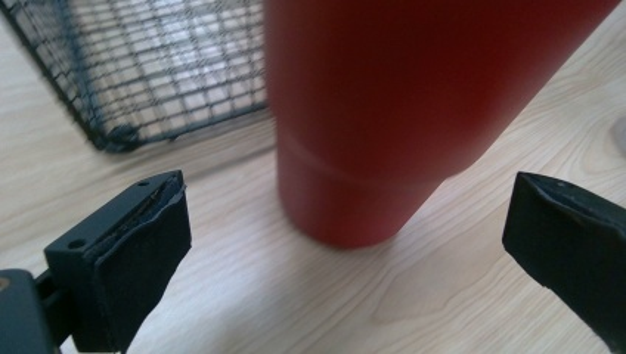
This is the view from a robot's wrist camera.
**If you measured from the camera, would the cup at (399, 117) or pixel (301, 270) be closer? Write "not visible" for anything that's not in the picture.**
the cup at (399, 117)

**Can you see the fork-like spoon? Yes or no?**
no

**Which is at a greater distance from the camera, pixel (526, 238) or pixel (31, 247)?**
pixel (31, 247)

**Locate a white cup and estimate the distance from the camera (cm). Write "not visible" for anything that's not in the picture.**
not visible

